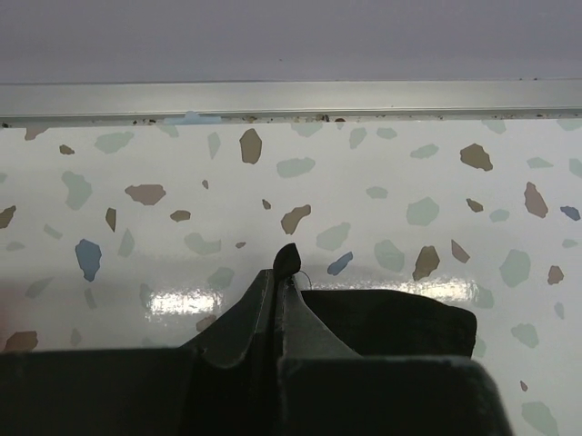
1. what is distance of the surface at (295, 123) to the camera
0.199m.
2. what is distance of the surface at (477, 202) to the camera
0.195m.
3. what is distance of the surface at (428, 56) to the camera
0.205m.
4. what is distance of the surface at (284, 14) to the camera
0.187m.
